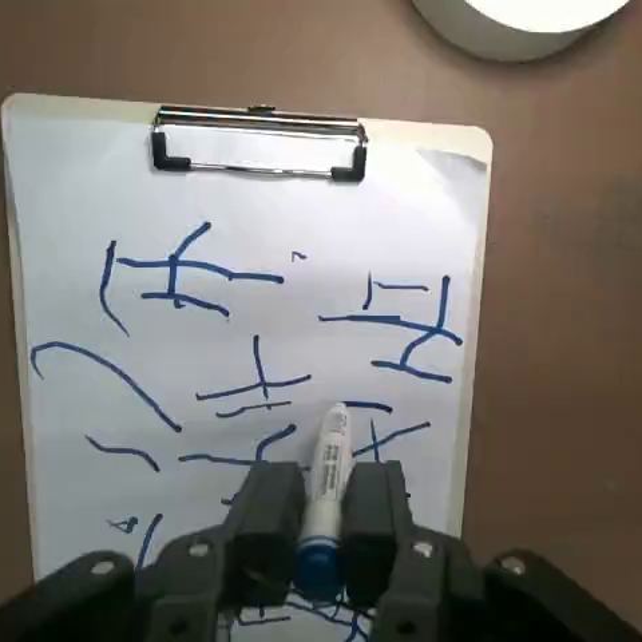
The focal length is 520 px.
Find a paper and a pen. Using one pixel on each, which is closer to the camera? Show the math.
Paper: at (201, 310), depth ≈ 24.6 cm
Pen: at (317, 578), depth ≈ 11.4 cm
Comparison: 11.4 < 24.6
Closer: pen
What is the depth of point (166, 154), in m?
0.229
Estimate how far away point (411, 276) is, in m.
0.258
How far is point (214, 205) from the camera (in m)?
0.238
